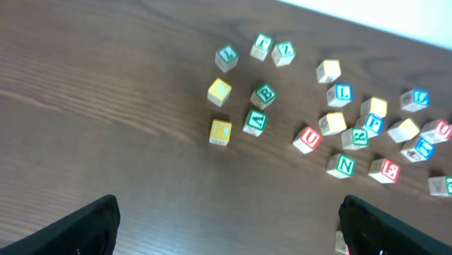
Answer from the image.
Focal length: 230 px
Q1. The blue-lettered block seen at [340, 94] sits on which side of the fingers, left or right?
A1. right

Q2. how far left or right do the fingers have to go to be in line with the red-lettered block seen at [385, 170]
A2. 260 mm right

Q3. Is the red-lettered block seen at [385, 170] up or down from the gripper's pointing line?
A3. down

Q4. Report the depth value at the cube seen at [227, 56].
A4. 398 mm

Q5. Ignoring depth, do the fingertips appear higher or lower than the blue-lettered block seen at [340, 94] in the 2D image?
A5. lower

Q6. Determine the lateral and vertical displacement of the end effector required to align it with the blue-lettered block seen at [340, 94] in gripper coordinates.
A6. 199 mm right; 54 mm down

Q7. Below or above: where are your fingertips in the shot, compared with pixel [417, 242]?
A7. above

